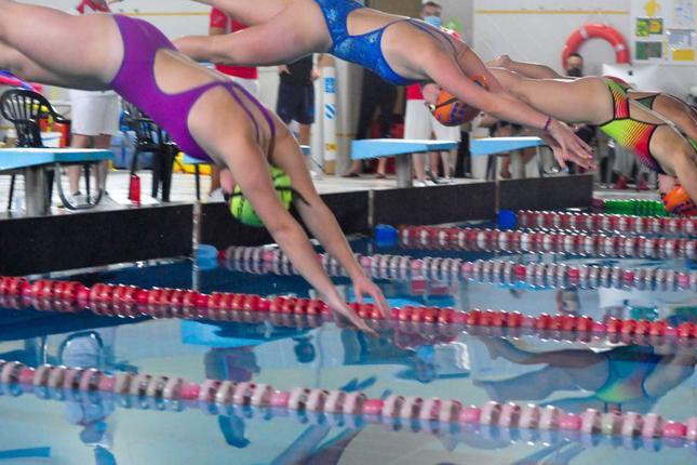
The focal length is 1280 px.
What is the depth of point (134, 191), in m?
9.812
